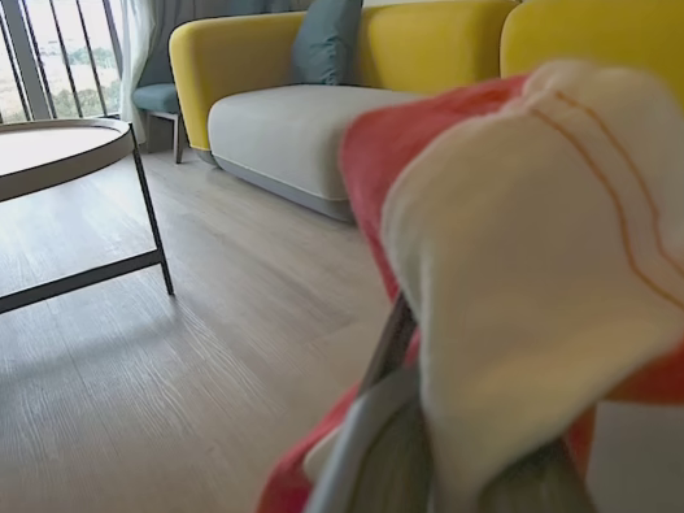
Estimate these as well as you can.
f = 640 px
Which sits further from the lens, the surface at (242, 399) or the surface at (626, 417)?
The surface at (242, 399).
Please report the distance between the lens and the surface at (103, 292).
1.76 m.
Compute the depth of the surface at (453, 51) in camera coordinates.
2.05 m.
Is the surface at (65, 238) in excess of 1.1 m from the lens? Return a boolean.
True
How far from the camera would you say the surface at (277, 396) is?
1.23 m.
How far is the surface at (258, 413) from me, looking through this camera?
1.20 m.
